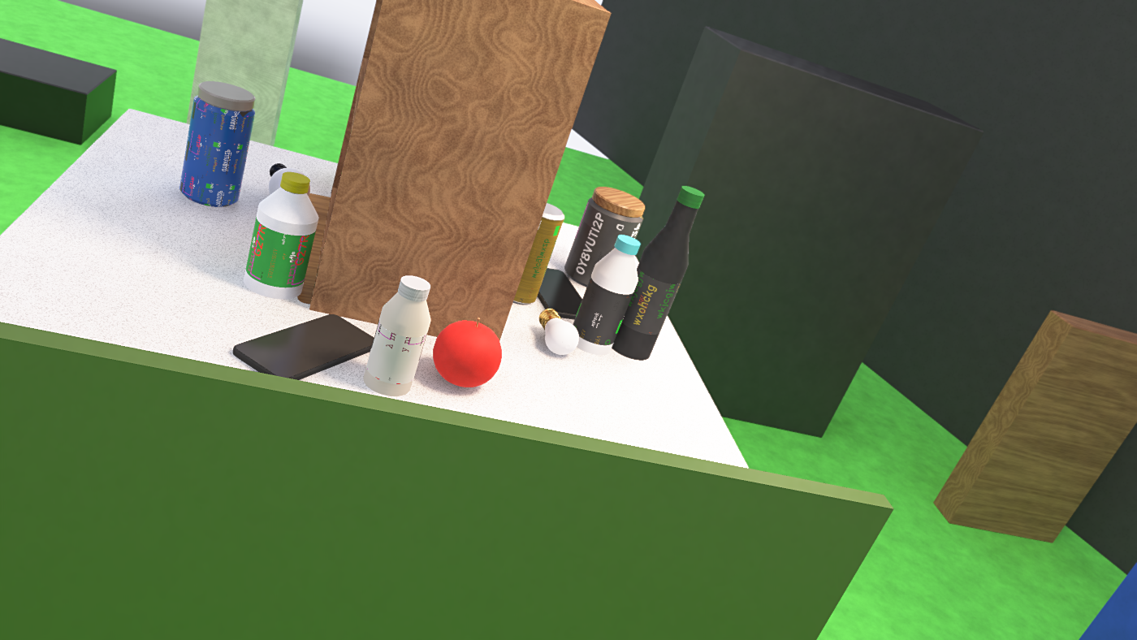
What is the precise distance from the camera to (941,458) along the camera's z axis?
349.1 cm

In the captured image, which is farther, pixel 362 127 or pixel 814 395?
pixel 814 395

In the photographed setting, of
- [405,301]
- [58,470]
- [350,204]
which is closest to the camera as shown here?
[58,470]

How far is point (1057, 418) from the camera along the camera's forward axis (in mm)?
2899

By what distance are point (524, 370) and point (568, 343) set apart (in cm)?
7.5

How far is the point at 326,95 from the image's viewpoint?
5105 mm

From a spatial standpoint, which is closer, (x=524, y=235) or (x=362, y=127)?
(x=362, y=127)

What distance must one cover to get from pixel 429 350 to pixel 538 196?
216 millimetres

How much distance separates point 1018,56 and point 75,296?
143.30 inches

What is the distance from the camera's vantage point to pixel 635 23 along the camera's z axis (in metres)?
5.780

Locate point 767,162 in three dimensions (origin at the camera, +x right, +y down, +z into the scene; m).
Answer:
(0.601, -0.474, 2.771)

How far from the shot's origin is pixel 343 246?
3.323 ft

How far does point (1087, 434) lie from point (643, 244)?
154.9 cm

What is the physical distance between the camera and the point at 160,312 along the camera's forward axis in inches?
36.88

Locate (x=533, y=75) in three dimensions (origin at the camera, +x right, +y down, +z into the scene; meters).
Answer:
(-0.037, -0.255, 0.959)

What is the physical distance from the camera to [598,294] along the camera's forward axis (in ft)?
3.778

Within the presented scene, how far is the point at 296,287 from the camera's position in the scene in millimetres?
1049

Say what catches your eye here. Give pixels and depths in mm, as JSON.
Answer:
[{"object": "bottle", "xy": [607, 297], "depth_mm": 1148}]
